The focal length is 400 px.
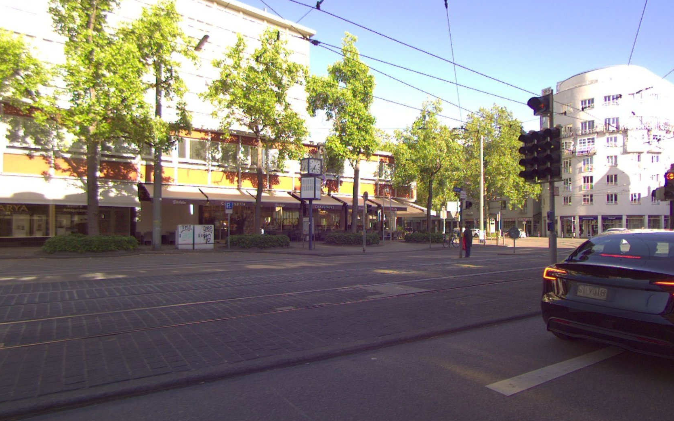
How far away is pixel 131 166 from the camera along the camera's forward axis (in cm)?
2536

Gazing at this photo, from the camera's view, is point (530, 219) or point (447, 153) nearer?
point (447, 153)

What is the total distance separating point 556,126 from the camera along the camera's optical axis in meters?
8.50

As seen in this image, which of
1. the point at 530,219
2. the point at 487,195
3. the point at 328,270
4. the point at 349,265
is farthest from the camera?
the point at 530,219

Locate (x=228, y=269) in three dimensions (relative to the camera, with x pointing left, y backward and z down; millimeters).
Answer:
(3286, -11972, 1726)

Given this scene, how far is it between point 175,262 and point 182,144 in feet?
44.6

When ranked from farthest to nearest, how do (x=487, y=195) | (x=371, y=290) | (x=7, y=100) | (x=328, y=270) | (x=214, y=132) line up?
(x=487, y=195), (x=214, y=132), (x=7, y=100), (x=328, y=270), (x=371, y=290)

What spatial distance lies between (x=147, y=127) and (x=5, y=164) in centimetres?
823

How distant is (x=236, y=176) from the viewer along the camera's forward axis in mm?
29367

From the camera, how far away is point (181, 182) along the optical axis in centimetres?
2724

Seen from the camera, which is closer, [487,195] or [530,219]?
[487,195]

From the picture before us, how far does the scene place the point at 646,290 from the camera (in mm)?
3825

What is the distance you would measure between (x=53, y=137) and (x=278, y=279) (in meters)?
20.9

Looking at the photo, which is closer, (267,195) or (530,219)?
(267,195)

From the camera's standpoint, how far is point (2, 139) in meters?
21.8

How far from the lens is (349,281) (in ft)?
31.1

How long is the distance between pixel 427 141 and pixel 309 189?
1669 centimetres

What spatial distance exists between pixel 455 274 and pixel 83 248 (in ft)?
57.3

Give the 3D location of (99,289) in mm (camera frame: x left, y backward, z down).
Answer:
(4844, -8097, 1551)

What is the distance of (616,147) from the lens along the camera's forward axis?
59624 mm

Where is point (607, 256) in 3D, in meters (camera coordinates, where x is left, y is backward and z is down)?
(-2.83, -4.15, 0.46)

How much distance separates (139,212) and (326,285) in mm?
22678

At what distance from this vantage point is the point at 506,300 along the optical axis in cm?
713
